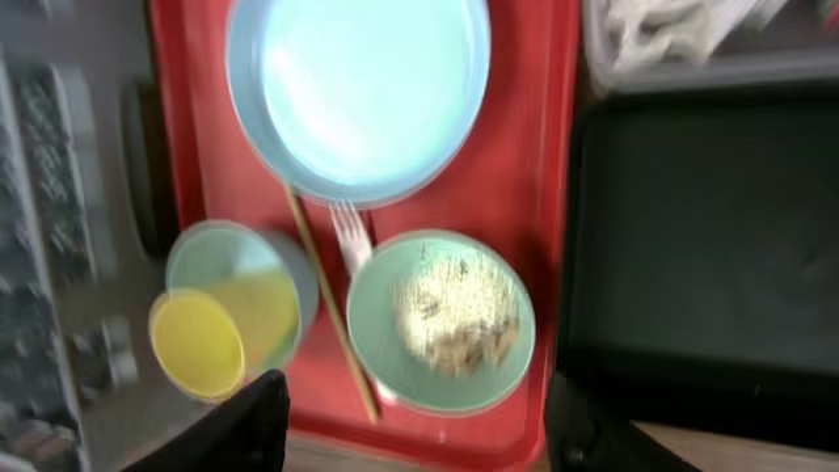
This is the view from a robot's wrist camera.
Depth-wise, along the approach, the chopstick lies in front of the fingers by 0.188 m.
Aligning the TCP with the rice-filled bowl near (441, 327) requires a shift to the right.
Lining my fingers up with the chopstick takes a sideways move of 0.044 m to the left.
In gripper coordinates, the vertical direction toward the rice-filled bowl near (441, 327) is down.
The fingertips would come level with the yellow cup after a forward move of 0.155 m.
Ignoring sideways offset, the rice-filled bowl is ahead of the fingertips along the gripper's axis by 0.176 m.
